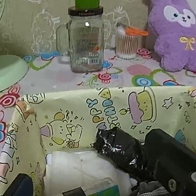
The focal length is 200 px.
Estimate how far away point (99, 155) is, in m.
0.222
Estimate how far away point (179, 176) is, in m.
0.071
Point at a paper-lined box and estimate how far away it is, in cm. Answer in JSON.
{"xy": [71, 108], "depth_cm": 20.5}
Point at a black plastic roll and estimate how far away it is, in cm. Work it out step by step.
Position in the image: (120, 150)
Opposite edges: (116, 167), (136, 138)
Span in pixels = √((136 - 116)² + (167 - 138)²) = 35 px
Physical span ≈ 3.7 cm
Distance from the camera = focal length · physical span / span in pixels = 200 · 3.7 / 35 = 21.1 cm
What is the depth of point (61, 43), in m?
0.501
